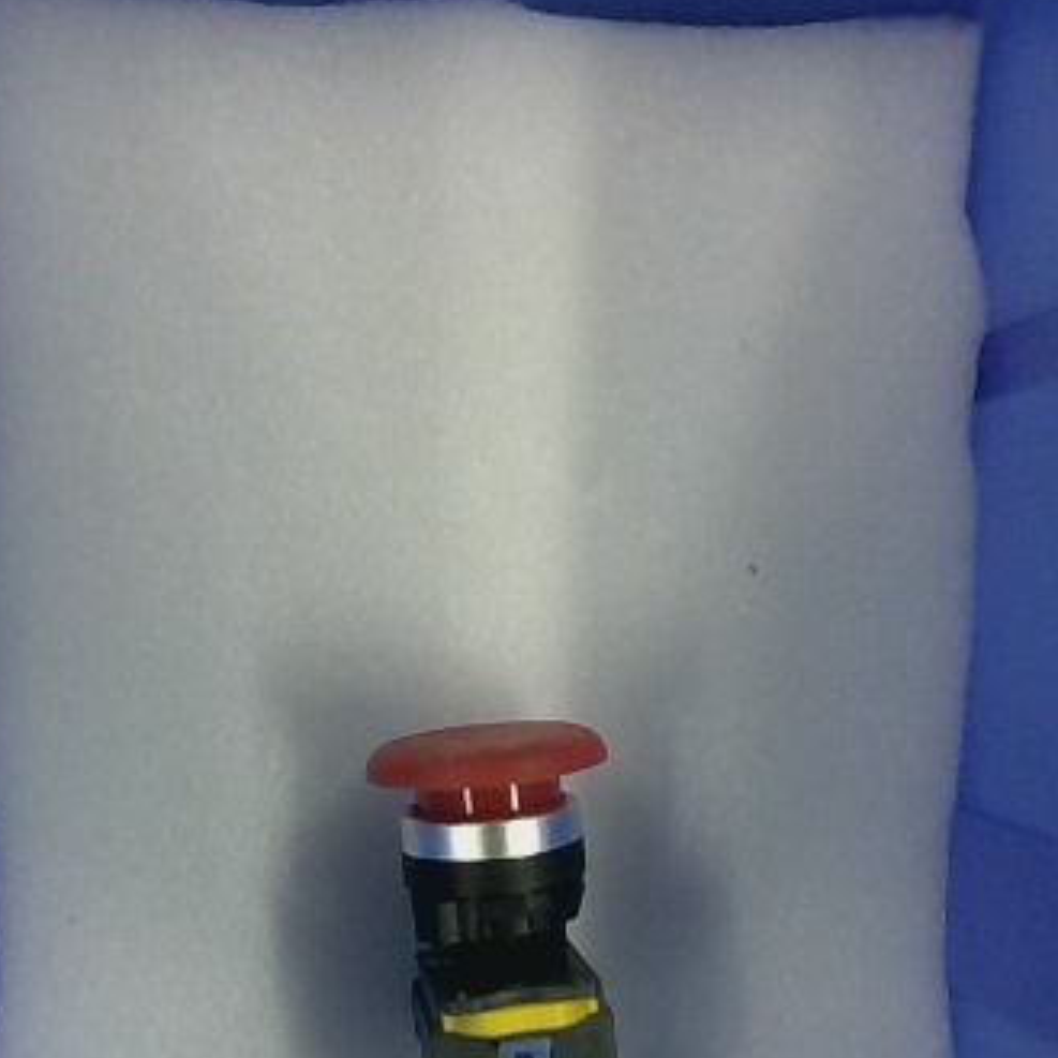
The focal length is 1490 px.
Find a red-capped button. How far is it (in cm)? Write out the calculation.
Position in the image: (474, 770)
Opposite edges: (374, 781), (595, 763)
Apparent size = √((595 - 374)² + (781 - 763)²) = 222 px
True size ≈ 3.5 cm
Depth = focal length × true size / apparent size = 1490 × 3.5 / 222 = 23.5 cm
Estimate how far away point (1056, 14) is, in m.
0.244
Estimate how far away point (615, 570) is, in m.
0.269
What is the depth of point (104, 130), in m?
0.252
